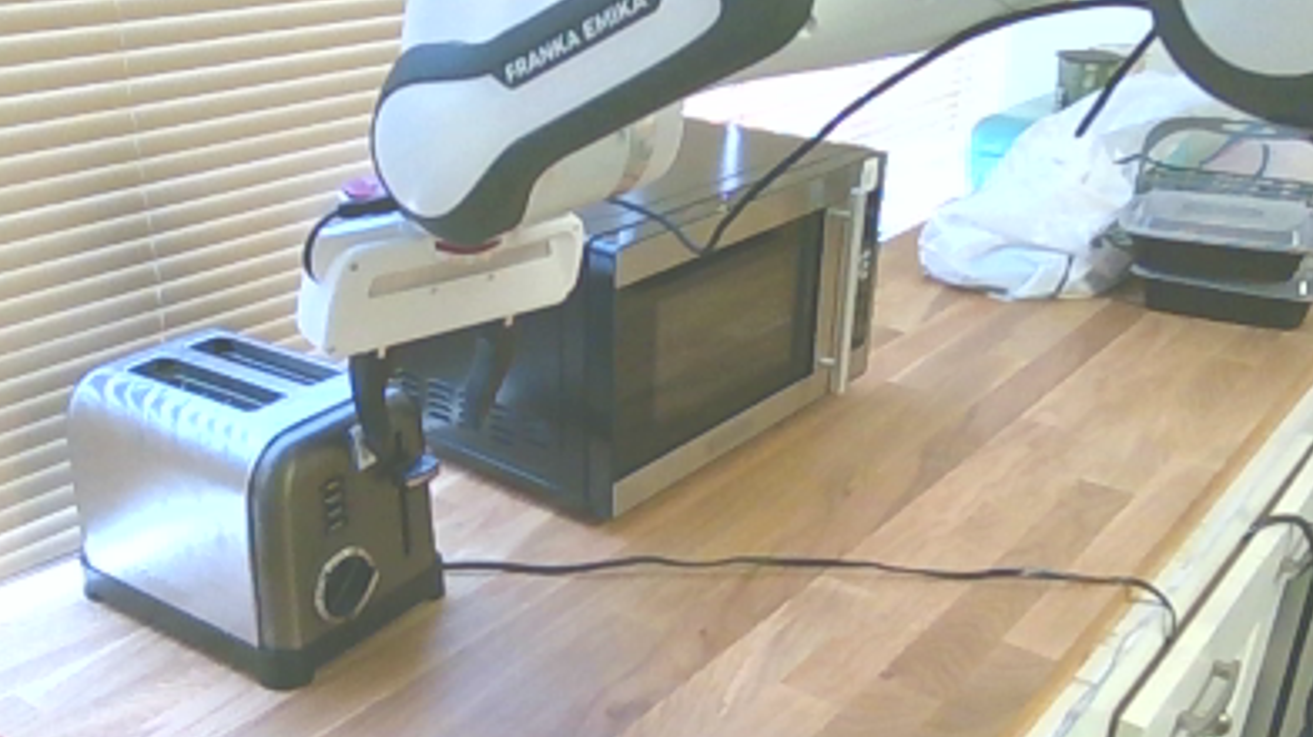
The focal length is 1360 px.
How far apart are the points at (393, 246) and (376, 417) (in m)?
0.130
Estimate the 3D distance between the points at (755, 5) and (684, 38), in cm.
3.4
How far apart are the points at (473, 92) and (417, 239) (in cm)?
19.3
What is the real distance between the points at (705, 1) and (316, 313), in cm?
34.3
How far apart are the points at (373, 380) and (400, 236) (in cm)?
10.4
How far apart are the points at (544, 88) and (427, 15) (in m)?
0.167
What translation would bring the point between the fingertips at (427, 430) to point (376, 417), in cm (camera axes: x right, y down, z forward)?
-2.7, -0.6, -5.5
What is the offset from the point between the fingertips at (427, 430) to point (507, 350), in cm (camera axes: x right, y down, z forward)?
5.7, -5.5, -1.3
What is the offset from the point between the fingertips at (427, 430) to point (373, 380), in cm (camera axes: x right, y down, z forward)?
-2.6, -2.8, -7.7
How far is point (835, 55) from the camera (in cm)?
56.6
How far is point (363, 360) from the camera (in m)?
0.854
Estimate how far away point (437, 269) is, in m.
0.841
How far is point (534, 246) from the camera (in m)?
0.883
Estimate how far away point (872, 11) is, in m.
0.543
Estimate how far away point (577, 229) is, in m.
0.885
